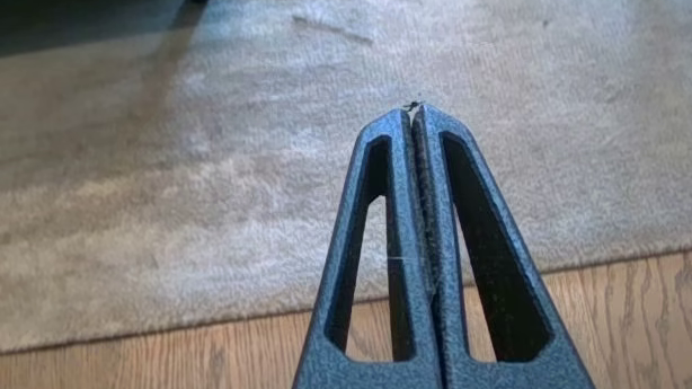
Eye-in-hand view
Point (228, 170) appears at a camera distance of 85.1cm.
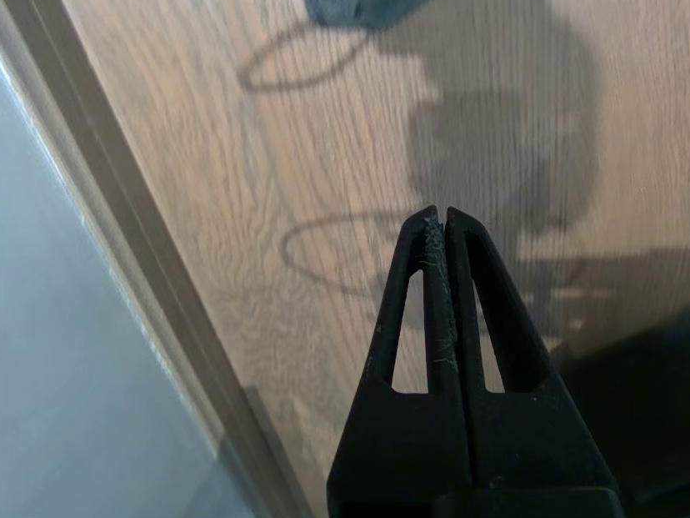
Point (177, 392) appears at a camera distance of 56.2cm.
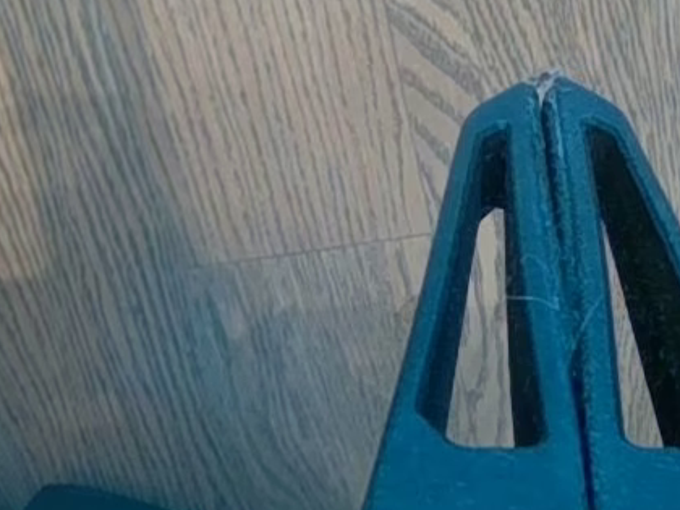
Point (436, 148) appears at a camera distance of 48.4cm.
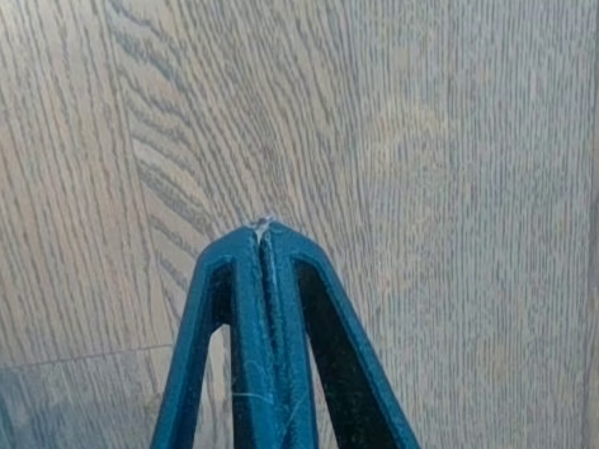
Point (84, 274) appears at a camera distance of 47.6cm.
